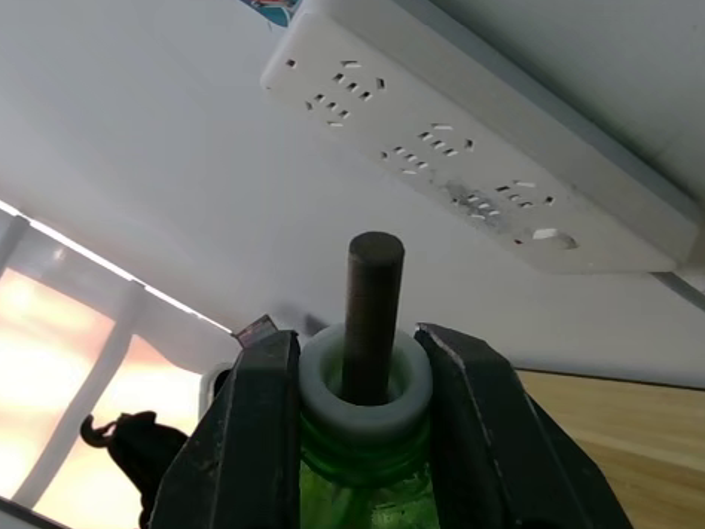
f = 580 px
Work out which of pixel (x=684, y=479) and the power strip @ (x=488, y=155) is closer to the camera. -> the power strip @ (x=488, y=155)
